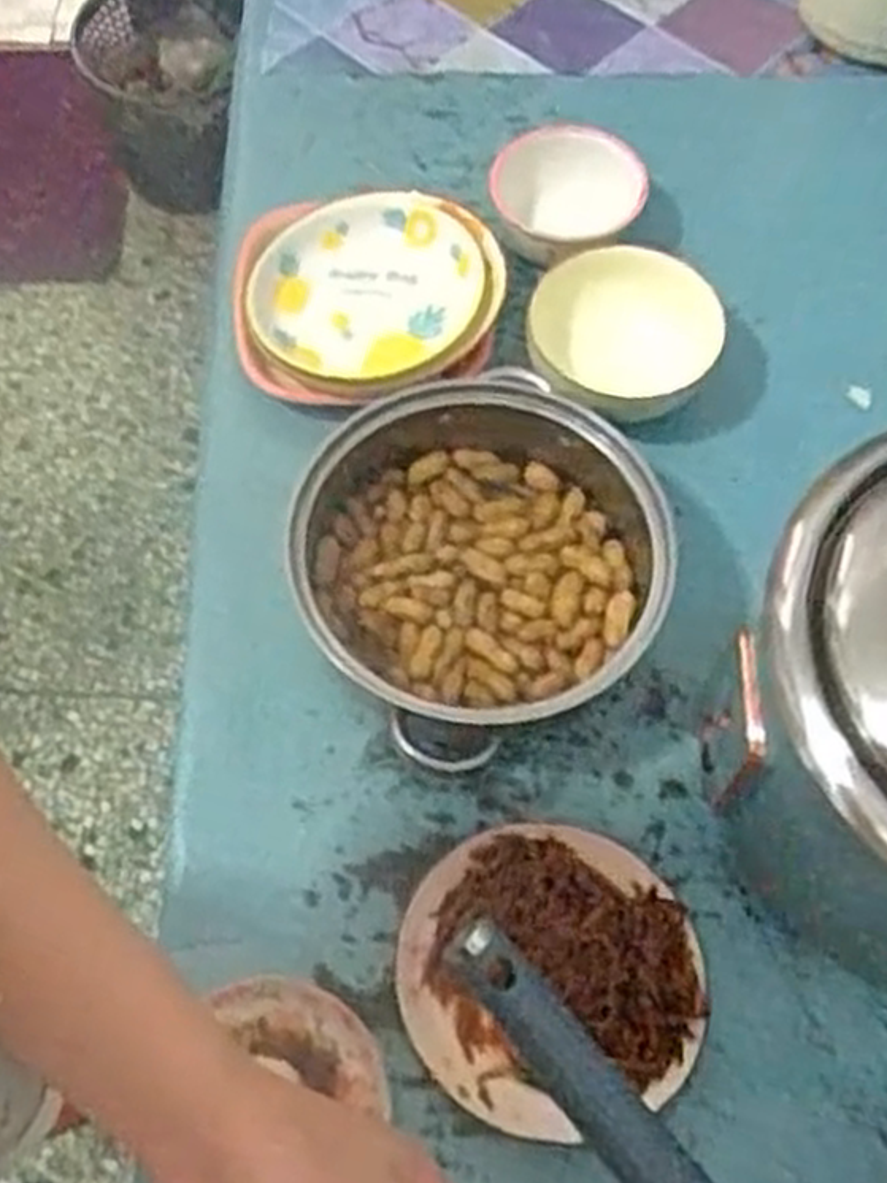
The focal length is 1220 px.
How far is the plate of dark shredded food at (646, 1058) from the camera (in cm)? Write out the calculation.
Endpoints: (552, 824), (552, 1145)
Physical span ≈ 18.3 cm
Span in the image = 1145 - 824 = 321 px
Depth = focal length * physical span / span in the image = 1220 * 18.3 / 321 = 69.6 cm
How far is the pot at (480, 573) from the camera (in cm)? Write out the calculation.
Endpoints: (320, 648), (642, 456)
Physical span ≈ 24.4 cm
Span in the image = sqrt((642 - 320)^2 + (648 - 456)^2) = 375 px
Depth = focal length * physical span / span in the image = 1220 * 24.4 / 375 = 79.4 cm
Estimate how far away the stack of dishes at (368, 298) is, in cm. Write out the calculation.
Endpoints: (233, 298), (505, 298)
Physical span ≈ 20.5 cm
Span in the image = 505 - 233 = 272 px
Depth = focal length * physical span / span in the image = 1220 * 20.5 / 272 = 91.9 cm
